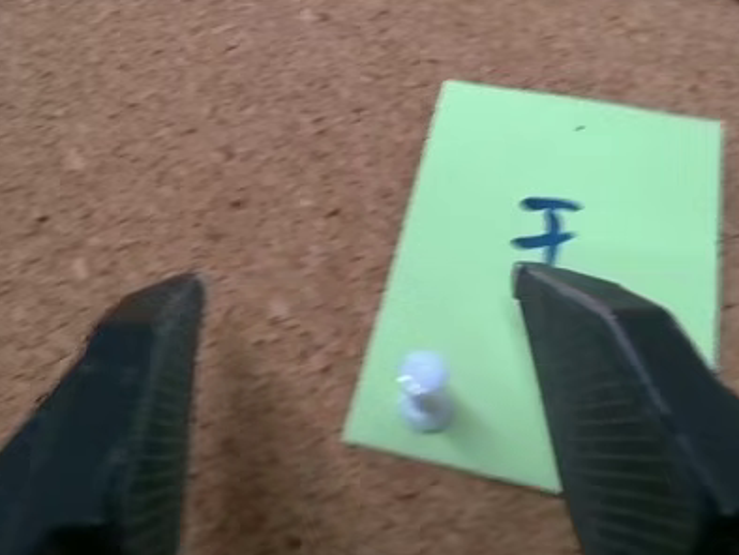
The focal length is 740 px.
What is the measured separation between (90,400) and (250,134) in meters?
0.083

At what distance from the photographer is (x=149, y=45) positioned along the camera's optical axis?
15.6 cm

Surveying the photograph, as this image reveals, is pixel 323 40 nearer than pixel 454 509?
No

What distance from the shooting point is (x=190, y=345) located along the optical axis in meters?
0.099

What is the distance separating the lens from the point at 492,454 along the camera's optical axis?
0.111 meters

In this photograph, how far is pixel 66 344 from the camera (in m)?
0.117

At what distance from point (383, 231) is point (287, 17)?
0.206 feet

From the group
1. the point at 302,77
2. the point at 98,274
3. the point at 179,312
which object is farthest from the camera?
the point at 302,77

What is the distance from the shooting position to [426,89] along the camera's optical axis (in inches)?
5.98

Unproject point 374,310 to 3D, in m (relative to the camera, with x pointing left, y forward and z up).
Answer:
(0.000, 0.124, -0.005)

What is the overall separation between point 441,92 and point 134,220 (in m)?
0.066

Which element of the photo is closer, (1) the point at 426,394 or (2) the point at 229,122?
(1) the point at 426,394

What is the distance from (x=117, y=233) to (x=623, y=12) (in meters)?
0.121

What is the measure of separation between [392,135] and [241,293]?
0.148 ft

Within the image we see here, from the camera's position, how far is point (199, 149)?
0.461 ft

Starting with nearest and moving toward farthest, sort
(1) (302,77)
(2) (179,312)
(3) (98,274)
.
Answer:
(2) (179,312)
(3) (98,274)
(1) (302,77)

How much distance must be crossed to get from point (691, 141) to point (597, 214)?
0.027 metres

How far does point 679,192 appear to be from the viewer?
0.453 ft

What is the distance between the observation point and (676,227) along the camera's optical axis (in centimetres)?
13.4

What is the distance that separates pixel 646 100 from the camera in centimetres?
15.2

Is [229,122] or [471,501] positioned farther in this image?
[229,122]

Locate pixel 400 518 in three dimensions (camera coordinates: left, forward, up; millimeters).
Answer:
(-4, 106, -33)

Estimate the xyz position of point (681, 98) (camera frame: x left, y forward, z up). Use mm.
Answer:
(-63, 153, 36)
